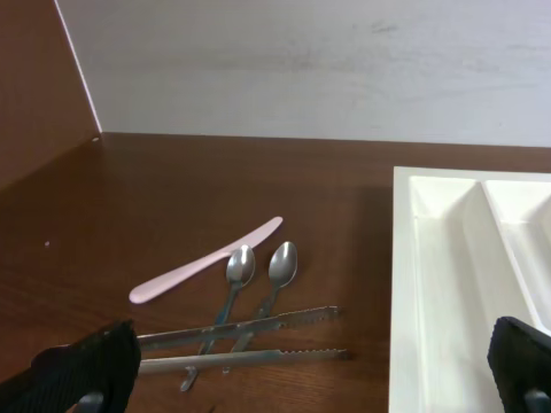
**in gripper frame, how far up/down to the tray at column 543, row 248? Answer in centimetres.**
down: 13.2 cm

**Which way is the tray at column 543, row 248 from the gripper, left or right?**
right

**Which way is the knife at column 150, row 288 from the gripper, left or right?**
left

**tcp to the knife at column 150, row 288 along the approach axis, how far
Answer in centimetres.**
20.6 cm

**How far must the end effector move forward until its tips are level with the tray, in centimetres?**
25.2 cm

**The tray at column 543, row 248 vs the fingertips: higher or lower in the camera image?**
higher

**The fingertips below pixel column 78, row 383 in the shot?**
no

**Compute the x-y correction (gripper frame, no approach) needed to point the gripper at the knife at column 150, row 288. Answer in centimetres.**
left: 15.5 cm, then down: 14.8 cm

